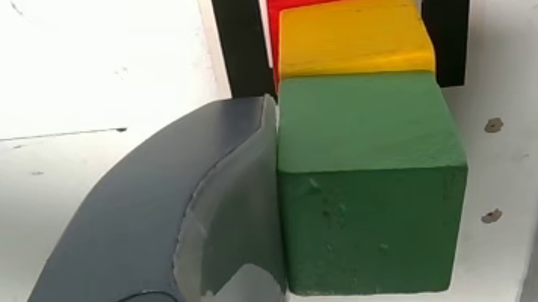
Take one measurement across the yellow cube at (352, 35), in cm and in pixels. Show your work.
Actual size ≈ 3.9 cm
Opposite edges: (281, 39), (426, 31)
Apparent size = √((426 - 281)² + (39 - 31)²) = 145 px
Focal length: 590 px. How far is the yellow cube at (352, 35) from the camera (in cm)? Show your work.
Depth = focal length × actual size / apparent size = 590 × 3.9 / 145 = 15.9 cm
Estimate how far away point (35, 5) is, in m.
0.229
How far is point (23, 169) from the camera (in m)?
0.281
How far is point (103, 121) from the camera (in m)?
0.262
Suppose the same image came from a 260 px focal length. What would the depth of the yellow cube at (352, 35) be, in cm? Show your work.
Depth = focal length × actual size / apparent size = 260 × 3.9 / 145 = 7.0 cm
